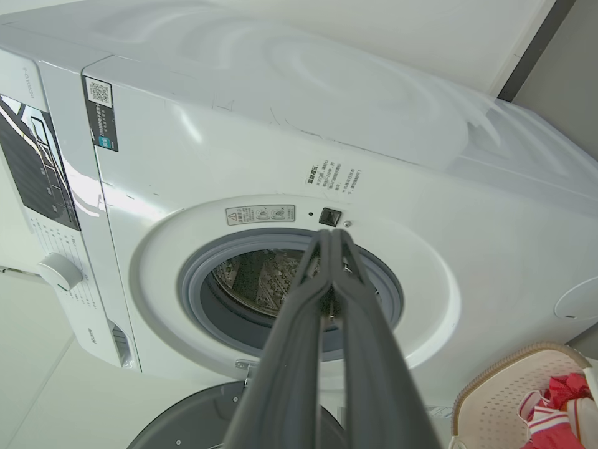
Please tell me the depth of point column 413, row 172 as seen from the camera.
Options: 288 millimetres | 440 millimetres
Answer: 288 millimetres
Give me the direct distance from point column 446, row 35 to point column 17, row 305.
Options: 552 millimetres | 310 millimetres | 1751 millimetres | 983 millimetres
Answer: 1751 millimetres
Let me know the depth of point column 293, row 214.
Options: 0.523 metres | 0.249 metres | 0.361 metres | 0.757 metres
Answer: 0.361 metres
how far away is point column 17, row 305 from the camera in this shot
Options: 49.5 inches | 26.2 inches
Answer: 49.5 inches
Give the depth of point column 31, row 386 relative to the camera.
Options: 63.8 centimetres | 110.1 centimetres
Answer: 110.1 centimetres
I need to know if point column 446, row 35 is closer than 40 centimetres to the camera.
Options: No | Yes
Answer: No
